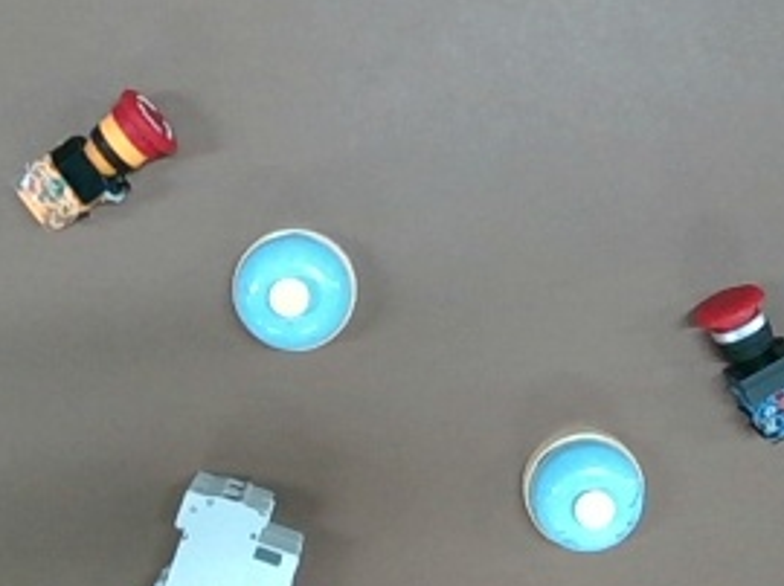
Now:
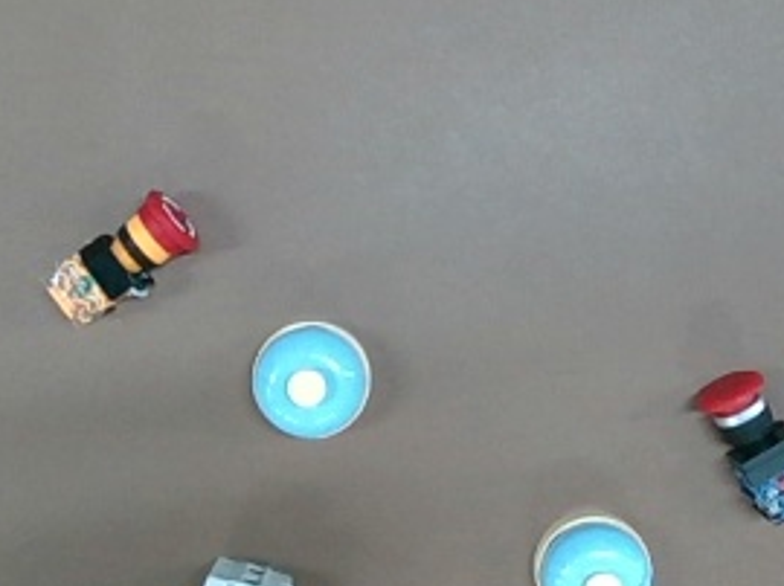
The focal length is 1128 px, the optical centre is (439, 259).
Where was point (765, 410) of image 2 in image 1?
[764, 326]
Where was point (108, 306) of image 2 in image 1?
[82, 210]
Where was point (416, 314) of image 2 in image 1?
[404, 223]
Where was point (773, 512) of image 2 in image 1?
[770, 430]
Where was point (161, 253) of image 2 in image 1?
[137, 156]
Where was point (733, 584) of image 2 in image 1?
[726, 503]
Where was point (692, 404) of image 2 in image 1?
[690, 319]
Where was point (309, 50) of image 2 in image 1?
out of view
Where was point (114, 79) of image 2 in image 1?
out of view
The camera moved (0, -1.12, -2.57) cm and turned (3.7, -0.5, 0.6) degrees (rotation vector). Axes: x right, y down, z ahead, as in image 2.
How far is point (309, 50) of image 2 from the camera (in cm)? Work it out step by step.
In image 1: out of view, so can't triangulate
Depth by eye ≈ 61.2 cm
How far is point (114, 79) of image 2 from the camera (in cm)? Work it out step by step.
In image 1: out of view, so can't triangulate
Depth by eye ≈ 61.0 cm
